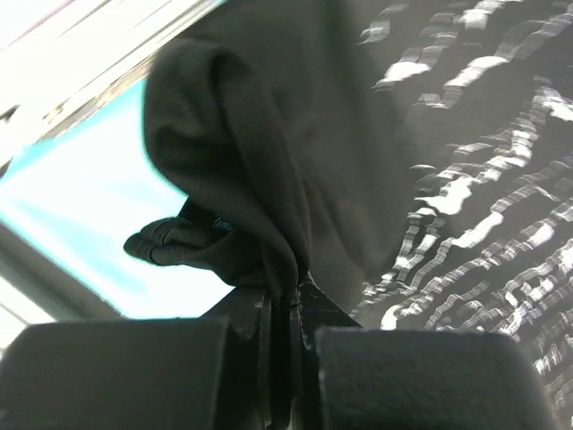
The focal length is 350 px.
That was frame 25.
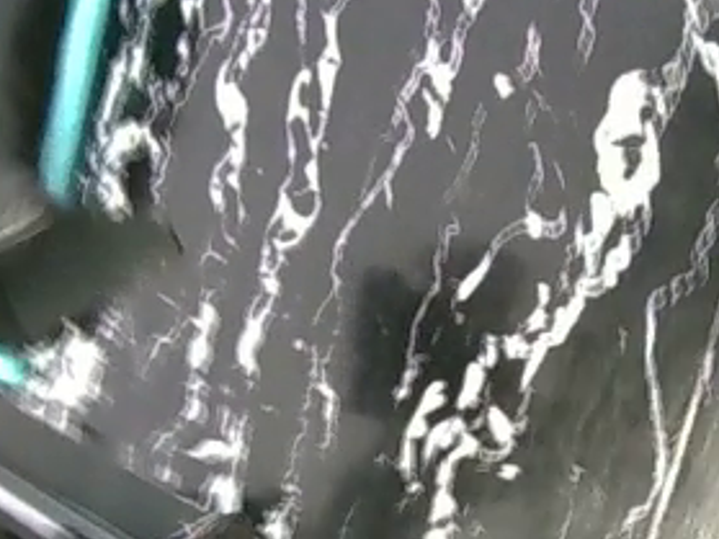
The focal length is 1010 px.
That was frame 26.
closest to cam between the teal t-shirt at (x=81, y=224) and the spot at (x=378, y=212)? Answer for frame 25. Should be the teal t-shirt at (x=81, y=224).
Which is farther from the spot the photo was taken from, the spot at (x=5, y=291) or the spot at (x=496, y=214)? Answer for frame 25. I think the spot at (x=496, y=214).
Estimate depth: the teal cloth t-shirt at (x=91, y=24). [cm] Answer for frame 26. 57.7 centimetres, roughly.
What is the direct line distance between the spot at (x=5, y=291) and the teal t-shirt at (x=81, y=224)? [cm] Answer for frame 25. Around 7.7 centimetres, point to point.
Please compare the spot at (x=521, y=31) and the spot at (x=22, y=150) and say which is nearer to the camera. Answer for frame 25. Pretty sure it's the spot at (x=22, y=150).
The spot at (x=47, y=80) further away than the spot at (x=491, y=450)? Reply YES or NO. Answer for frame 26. YES
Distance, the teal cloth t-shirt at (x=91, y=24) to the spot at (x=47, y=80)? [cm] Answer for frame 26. Roughly 3.9 centimetres in a straight line.
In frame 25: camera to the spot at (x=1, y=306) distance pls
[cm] Maybe 25.0 centimetres.
